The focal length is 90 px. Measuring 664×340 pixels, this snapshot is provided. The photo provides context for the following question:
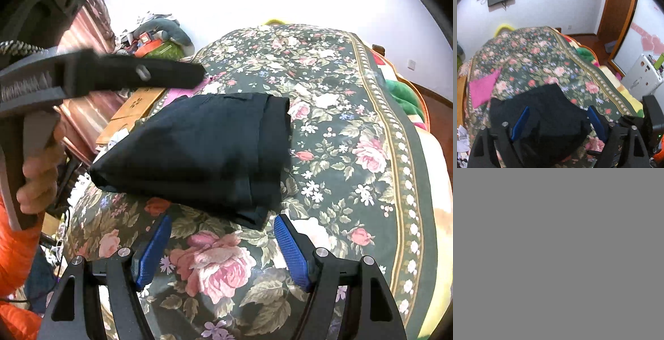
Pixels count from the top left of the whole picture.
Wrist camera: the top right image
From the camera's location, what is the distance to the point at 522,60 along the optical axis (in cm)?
37.6

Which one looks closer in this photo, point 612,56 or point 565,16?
point 612,56

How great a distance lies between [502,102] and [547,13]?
1532 mm

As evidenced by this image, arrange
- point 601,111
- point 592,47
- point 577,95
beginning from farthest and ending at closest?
point 592,47 → point 577,95 → point 601,111

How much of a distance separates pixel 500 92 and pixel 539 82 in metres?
0.16

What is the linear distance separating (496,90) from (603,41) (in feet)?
7.40

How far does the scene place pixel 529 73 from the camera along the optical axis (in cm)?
33.8

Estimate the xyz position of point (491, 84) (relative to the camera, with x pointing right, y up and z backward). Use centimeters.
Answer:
(-36.6, -0.5, -34.9)

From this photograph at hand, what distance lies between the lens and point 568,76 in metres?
0.36

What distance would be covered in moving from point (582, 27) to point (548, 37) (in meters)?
1.65

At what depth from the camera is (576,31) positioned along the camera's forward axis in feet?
5.54

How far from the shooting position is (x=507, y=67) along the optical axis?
0.34 m

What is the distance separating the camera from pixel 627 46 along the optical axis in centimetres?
86.9

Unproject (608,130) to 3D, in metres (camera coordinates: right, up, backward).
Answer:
(0.047, -0.045, -0.064)

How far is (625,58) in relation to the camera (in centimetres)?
97.9

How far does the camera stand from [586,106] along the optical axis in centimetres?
27.0

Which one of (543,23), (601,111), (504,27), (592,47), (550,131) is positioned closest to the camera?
(550,131)

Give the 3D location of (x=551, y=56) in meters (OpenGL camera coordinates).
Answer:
(-0.048, 0.153, -0.454)

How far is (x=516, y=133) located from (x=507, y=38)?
27.89 inches

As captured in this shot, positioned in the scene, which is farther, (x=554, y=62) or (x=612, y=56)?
(x=612, y=56)

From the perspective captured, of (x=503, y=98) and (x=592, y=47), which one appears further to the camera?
(x=592, y=47)

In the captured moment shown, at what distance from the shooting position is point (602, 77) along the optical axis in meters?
0.33

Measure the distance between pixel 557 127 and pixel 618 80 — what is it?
13.60 inches
